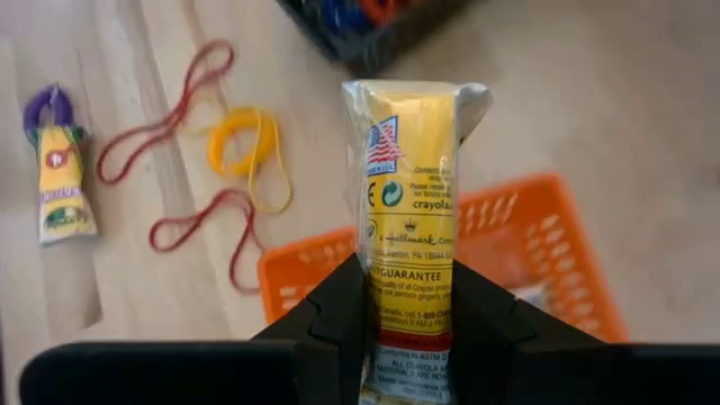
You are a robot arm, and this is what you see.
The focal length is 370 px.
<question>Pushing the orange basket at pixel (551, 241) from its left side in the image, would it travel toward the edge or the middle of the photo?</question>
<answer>the edge</answer>
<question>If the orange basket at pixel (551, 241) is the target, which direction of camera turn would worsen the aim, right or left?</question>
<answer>left</answer>
